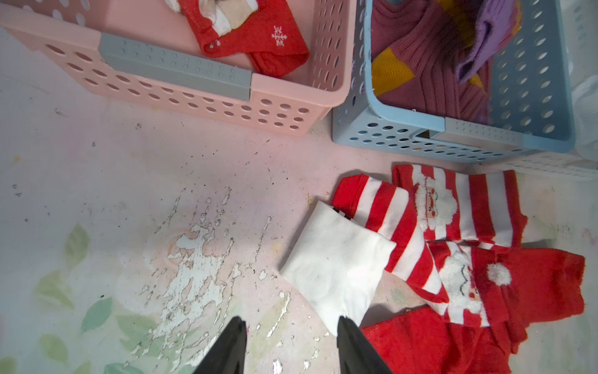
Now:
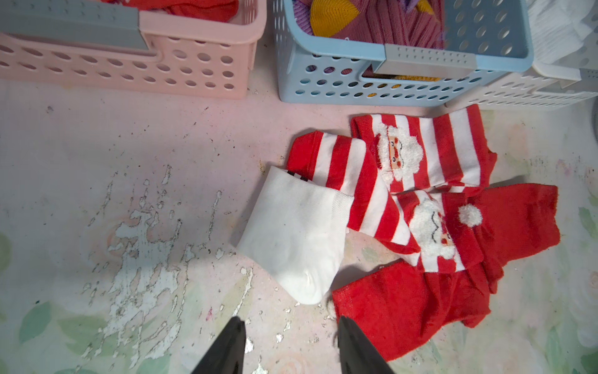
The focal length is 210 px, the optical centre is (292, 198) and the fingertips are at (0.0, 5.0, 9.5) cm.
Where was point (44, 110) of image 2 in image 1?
[133, 126]
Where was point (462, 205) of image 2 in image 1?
[492, 263]
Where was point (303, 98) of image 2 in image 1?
[354, 143]
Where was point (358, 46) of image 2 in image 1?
[422, 117]
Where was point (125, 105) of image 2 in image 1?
[200, 129]
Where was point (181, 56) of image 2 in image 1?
[266, 103]
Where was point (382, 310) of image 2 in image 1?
[407, 353]
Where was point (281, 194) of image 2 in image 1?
[326, 229]
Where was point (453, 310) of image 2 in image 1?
[473, 364]
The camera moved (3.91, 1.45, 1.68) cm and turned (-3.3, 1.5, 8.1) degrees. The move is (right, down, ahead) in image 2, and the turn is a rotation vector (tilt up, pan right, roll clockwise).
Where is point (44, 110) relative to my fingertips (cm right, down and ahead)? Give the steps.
Match in image 1: (133, 126)
Lens distortion: small
Corrected for the turn = (133, 126) rotated by (3.3, -1.5, -8.1) degrees = (111, 135)
Shift in x = 111 − 44 = 67 px
Pixels from centre = 111 − 292 = -181 px
Depth = (focal length × move right − pixels from centre × move ahead) / shift = (210 × 3.91 − (-181) × 1.68) / 67 = (821.1 − (-304.08)) / 67 = 1125.18 / 67 = 16.8 cm
Right of the camera ≈ -19.9 cm
Down from the camera ≈ -6.7 cm
From the fingertips = (right, down, depth) − fingertips = (-19.9, -6.7, 16.8) − (0.0, 5.0, 9.5) = (-19.9, -11.7, 7.3) cm
Between the fingers? no
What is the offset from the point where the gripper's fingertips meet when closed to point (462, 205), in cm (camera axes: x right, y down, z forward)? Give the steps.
Match in image 1: (492, 263)
Lens distortion: small
Corrected for the turn = (492, 263) rotated by (3.3, -1.5, -8.1) degrees = (485, 221)
Shift in x = 485 − 462 = 23 px
Pixels from centre = 485 − 292 = 193 px
Depth = (focal length × move right − pixels from centre × move ahead) / shift = (210 × 3.91 − 193 × 1.68) / 23 = (821.1 − 324.24) / 23 = 496.86 / 23 = 21.6 cm
Right of the camera ≈ 17.6 cm
Down from the camera ≈ 0.6 cm
From the fingertips = (right, down, depth) − fingertips = (17.6, 0.6, 21.6) − (0.0, 5.0, 9.5) = (17.6, -4.4, 12.1) cm
Between the fingers? no
